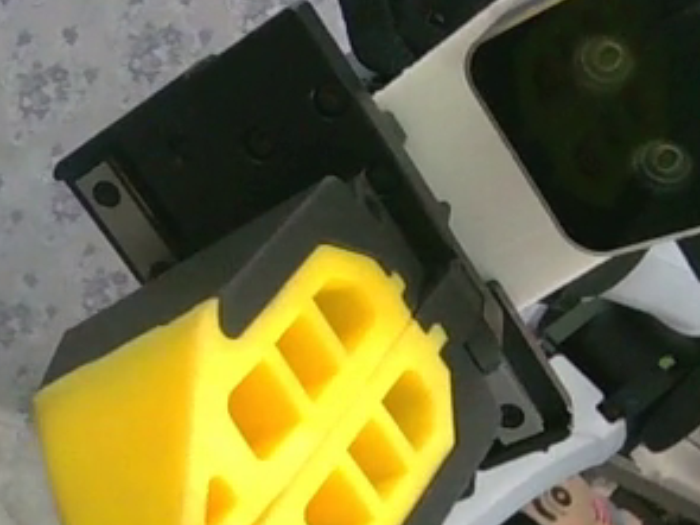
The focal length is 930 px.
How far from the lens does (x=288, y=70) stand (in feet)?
0.520

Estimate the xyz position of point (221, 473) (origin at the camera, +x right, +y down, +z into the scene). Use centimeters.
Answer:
(-1.6, 2.6, 11.4)

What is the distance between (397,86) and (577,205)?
0.126 feet

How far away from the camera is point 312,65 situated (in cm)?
15.7

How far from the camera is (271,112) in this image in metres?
0.163

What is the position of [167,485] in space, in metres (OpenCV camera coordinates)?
(-0.022, 0.027, 0.111)

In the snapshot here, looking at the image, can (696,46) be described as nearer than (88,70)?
Yes

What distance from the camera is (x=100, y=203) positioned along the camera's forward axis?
18.2 centimetres

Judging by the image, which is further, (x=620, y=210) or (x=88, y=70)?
(x=88, y=70)

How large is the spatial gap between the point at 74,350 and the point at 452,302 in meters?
0.064

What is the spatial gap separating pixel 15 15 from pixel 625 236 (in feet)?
1.895

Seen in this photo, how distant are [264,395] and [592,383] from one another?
16.05 inches

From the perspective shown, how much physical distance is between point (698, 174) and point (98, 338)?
0.096 meters

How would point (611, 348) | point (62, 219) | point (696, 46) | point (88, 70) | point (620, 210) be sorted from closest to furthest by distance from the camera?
1. point (696, 46)
2. point (620, 210)
3. point (611, 348)
4. point (88, 70)
5. point (62, 219)

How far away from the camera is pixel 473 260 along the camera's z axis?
0.179 metres

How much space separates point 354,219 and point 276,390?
0.121 feet

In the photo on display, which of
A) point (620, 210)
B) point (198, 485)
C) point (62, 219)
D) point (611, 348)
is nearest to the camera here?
point (198, 485)

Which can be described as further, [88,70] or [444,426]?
[88,70]

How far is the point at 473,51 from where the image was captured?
16.1 cm

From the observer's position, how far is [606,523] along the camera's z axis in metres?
1.012

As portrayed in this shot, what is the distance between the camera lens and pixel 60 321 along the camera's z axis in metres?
0.753

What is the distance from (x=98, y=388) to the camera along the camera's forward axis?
0.398 ft

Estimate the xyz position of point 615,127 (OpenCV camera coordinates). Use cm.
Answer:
(4.2, -2.1, 15.4)
